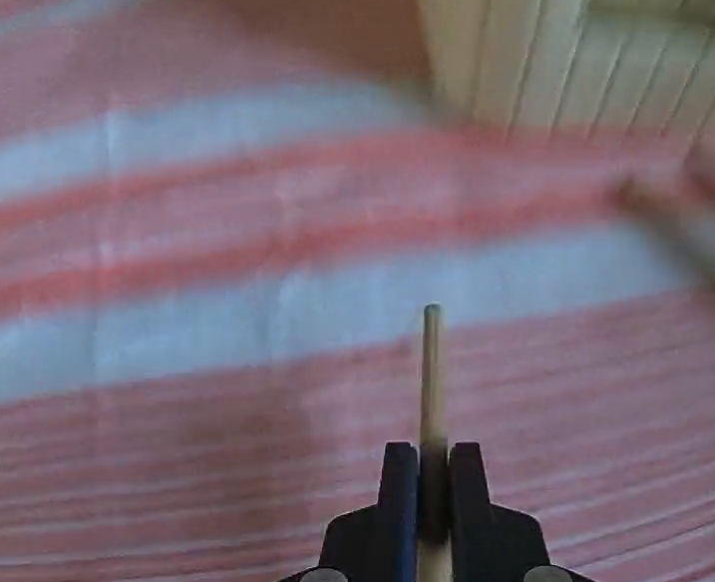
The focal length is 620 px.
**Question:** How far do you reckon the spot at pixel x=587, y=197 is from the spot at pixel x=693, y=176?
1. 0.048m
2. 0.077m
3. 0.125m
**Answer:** 1

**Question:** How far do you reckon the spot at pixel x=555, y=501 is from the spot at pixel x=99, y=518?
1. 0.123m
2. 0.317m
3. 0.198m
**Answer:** 1

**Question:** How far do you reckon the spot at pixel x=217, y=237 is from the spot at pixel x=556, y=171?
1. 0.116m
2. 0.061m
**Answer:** 1

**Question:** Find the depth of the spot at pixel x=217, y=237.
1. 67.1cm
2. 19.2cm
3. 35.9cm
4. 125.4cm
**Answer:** 2

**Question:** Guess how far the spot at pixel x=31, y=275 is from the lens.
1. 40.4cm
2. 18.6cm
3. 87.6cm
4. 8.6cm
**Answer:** 2

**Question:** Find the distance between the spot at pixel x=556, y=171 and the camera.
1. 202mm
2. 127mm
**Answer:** 1

